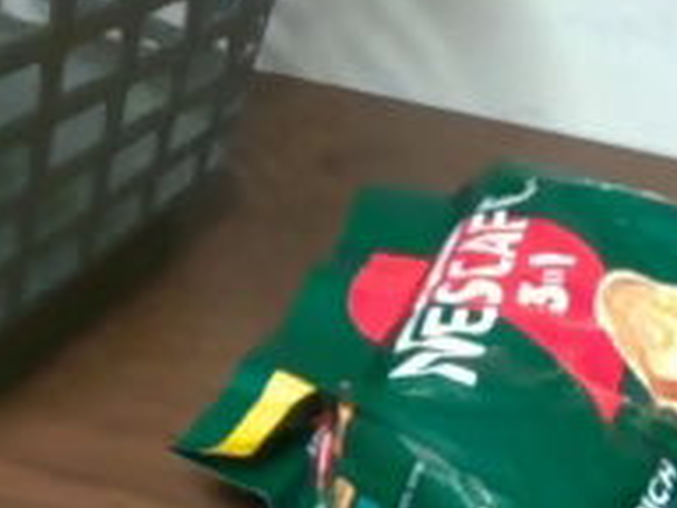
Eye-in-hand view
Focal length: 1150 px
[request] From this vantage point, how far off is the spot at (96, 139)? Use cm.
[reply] 33 cm
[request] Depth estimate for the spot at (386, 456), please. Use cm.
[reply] 29 cm
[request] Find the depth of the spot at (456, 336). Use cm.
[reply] 33 cm
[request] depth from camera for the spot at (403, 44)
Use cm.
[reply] 61 cm
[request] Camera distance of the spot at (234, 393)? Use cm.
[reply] 33 cm
